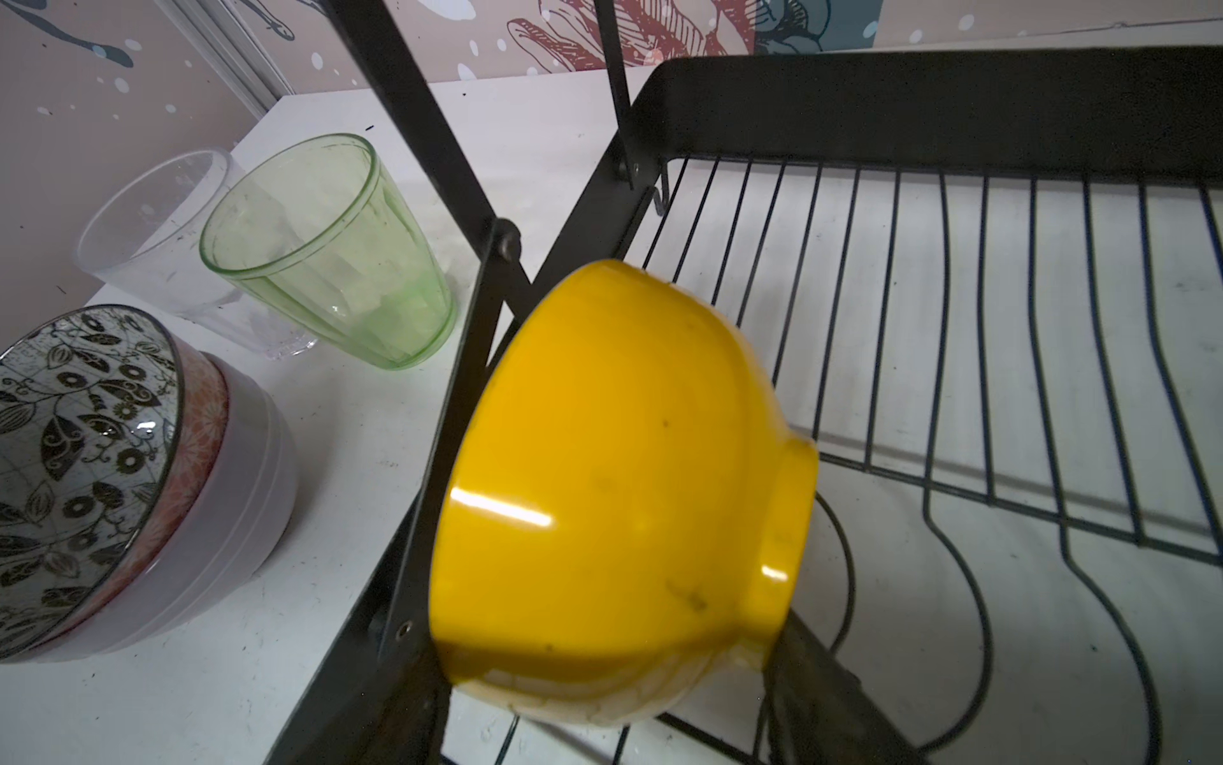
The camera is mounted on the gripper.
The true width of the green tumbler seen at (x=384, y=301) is 0.073 metres.
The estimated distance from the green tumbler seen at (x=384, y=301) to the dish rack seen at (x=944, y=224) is 0.258 metres.
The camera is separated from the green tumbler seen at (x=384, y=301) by 0.203 metres.
